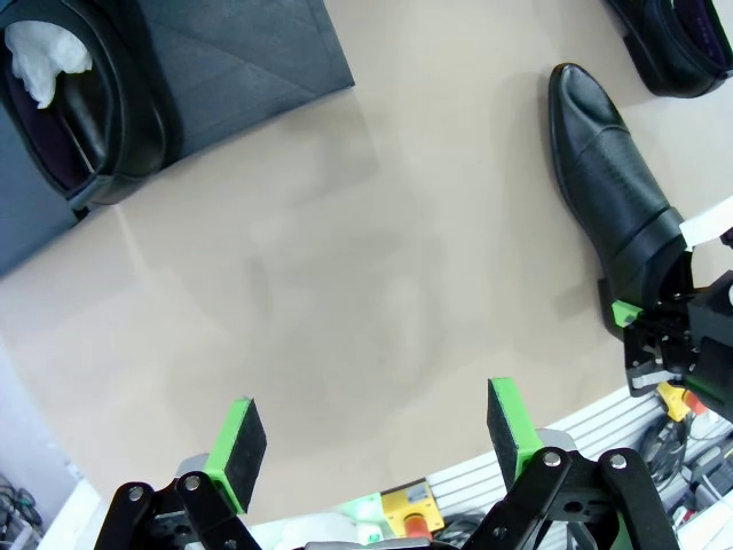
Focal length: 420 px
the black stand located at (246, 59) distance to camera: 0.233m
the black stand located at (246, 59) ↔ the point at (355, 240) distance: 0.167m
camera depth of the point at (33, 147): 0.165m
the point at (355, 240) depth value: 0.340m
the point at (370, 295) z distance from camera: 0.354m
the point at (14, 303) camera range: 0.328m
